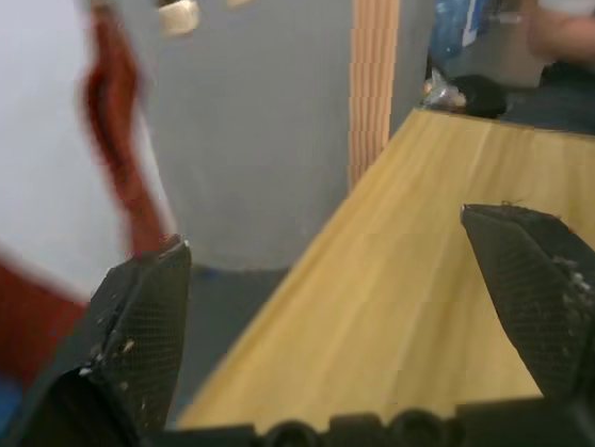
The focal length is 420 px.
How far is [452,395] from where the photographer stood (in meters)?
0.255

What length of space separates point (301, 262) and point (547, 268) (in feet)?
0.901

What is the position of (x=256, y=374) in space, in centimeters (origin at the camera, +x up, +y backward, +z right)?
(-9.6, -26.7, -2.6)

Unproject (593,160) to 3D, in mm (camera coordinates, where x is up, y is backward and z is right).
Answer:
(67, -441, 314)

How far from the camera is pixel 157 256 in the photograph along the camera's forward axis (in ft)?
0.296

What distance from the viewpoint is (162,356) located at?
0.267ft

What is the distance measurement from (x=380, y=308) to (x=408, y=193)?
152mm

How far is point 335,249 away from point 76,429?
0.307 meters

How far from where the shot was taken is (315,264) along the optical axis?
1.138 feet

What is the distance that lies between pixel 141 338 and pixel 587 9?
1.034 m

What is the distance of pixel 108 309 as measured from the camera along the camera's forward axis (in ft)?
0.233

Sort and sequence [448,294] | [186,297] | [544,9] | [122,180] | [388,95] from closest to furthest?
1. [186,297]
2. [122,180]
3. [448,294]
4. [388,95]
5. [544,9]

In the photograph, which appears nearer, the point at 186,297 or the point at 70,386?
the point at 70,386

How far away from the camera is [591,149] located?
45.4cm

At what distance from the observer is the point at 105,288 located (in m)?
0.078

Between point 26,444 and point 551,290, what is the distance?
0.085m

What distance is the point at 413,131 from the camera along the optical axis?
0.500 m

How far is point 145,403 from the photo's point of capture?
0.072 m

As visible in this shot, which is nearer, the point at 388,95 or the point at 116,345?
the point at 116,345

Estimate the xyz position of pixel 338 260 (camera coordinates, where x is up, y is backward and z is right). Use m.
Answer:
(-0.031, -0.351, 0.034)

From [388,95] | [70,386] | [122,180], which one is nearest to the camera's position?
[70,386]

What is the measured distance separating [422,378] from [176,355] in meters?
0.217
